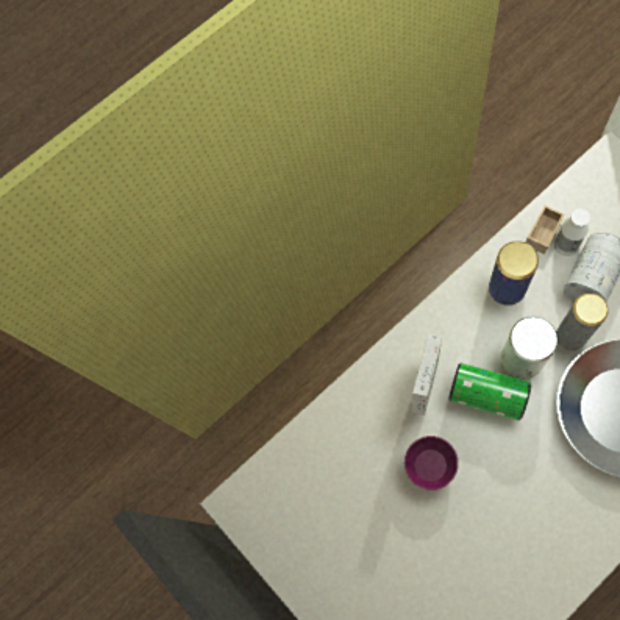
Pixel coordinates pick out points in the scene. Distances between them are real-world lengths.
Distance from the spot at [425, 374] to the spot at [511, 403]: 15.9cm
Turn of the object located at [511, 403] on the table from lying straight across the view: 19°
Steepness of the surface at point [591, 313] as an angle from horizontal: 1°
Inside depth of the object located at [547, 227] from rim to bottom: 2.5cm
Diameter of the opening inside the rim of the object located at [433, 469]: 8.0cm
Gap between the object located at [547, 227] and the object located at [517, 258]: 5.6cm
